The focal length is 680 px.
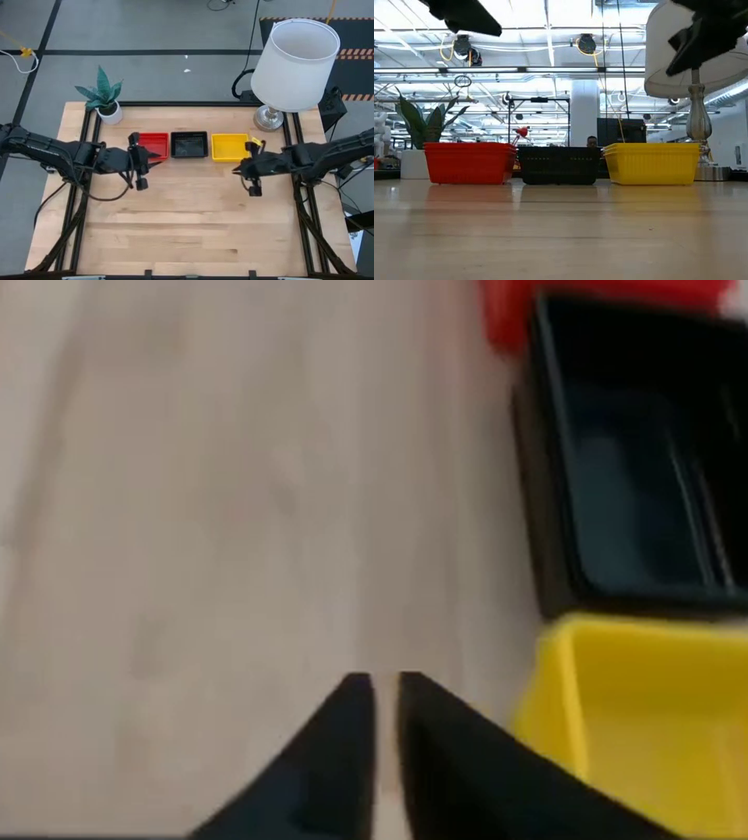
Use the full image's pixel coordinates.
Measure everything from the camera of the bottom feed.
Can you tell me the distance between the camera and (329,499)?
31.1cm

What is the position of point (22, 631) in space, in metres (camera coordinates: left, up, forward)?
(0.136, -0.027, 0.249)

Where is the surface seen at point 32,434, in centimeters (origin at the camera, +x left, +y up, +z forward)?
(15.2, 5.6, 28.9)

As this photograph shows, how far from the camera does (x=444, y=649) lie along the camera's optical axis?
0.290 meters

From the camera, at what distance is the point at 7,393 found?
0.970ft

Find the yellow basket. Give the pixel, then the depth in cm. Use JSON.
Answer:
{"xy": [701, 724], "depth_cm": 29.5}

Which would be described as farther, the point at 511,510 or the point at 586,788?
the point at 511,510

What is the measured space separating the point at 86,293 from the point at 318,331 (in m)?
0.119

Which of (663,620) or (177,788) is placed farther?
(663,620)

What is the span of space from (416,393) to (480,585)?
11.0 cm

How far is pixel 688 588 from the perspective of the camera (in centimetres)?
26.4

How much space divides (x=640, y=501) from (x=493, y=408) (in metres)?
0.088

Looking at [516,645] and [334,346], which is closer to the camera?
[516,645]

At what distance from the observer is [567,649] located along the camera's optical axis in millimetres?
232

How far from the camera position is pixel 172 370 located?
12.75 inches

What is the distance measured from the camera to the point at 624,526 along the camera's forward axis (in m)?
0.343

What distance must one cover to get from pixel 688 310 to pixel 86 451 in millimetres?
288

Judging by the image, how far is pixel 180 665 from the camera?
25.8cm
